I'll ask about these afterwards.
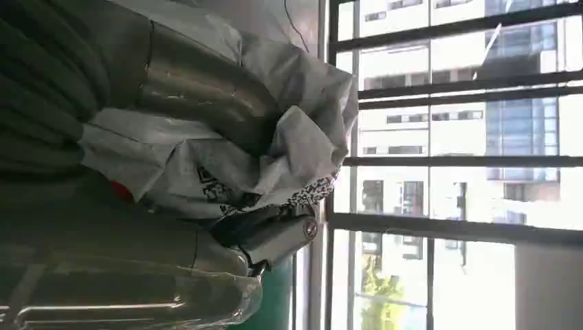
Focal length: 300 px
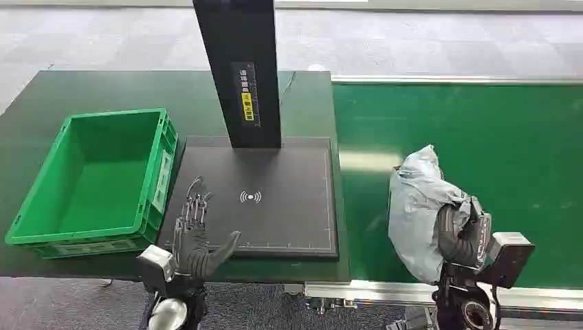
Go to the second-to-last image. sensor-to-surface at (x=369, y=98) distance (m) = 2.3
